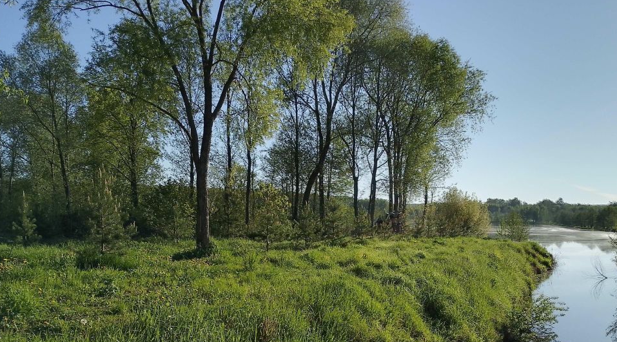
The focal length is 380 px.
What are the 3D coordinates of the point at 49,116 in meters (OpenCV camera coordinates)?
(-18.54, -3.90, 28.58)

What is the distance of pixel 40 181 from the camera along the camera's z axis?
34.3m

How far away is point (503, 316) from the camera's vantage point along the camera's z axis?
10.1m

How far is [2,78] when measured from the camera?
22.3 ft

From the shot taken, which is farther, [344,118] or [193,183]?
[344,118]

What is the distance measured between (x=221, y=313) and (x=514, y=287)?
12356mm

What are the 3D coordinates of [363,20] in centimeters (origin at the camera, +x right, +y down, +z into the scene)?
(334, -906, 2263)

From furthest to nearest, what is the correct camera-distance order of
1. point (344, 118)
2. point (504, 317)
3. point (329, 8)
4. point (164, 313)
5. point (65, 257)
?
point (344, 118) → point (329, 8) → point (504, 317) → point (65, 257) → point (164, 313)

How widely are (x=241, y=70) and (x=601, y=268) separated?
27009mm

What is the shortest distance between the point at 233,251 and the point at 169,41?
6464mm

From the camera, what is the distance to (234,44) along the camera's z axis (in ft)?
39.6

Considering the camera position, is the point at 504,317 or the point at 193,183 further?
the point at 193,183

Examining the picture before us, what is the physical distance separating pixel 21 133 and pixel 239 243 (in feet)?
87.2

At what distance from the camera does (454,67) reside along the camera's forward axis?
2482 centimetres

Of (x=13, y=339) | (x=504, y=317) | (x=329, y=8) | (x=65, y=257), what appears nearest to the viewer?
(x=13, y=339)

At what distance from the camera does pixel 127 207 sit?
65.8 ft

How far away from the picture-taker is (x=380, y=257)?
36.8 feet

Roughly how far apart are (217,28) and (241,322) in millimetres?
9237

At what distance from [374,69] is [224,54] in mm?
14714

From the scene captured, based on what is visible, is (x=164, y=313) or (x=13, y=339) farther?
(x=164, y=313)

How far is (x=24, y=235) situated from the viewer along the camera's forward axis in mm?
14158

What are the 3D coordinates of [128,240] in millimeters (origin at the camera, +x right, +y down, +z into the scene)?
(-6220, 2427, 13598)

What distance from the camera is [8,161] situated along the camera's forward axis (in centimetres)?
3535
